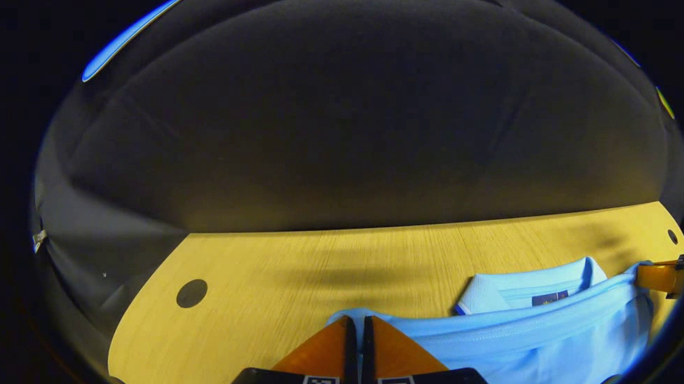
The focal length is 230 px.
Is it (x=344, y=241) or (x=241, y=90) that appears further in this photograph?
(x=344, y=241)

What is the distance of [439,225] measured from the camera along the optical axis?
0.24 metres

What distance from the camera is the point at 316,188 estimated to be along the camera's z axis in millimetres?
205

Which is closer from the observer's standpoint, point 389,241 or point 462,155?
point 462,155

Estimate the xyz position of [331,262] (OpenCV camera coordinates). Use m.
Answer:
(-0.011, 0.082, 0.220)

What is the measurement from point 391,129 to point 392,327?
0.15 meters

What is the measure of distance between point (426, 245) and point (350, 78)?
189 millimetres

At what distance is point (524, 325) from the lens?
0.09 meters

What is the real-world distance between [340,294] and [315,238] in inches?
3.90

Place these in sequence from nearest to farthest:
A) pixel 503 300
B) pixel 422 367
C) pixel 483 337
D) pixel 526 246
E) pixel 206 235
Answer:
pixel 422 367
pixel 483 337
pixel 503 300
pixel 526 246
pixel 206 235

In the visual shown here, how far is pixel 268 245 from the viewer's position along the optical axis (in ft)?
0.89

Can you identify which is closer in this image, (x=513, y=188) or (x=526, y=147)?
(x=526, y=147)

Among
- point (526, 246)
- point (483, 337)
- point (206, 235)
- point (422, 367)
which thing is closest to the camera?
point (422, 367)

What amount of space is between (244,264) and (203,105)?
0.20m

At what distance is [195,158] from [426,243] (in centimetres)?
25.8

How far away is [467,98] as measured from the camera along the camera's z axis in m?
0.12

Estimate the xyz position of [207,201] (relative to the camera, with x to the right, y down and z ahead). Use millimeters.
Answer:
(-165, 8, 239)

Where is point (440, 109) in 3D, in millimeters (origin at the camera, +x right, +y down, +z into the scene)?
(65, -66, 133)

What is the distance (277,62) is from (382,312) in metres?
0.22

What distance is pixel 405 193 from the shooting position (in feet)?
0.65

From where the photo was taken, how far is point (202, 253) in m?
0.28

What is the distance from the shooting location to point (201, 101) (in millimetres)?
142

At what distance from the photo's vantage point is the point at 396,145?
161mm
